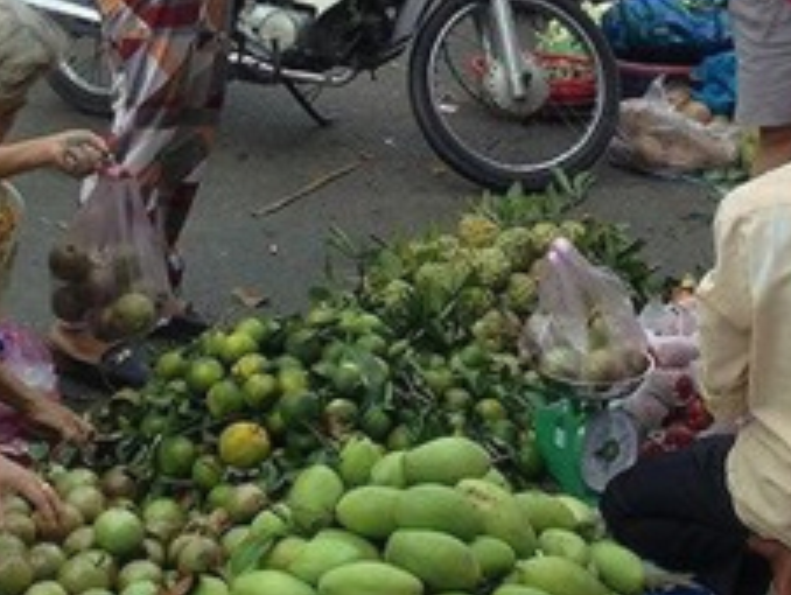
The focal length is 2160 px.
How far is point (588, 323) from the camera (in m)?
4.594
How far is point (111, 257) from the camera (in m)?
5.031
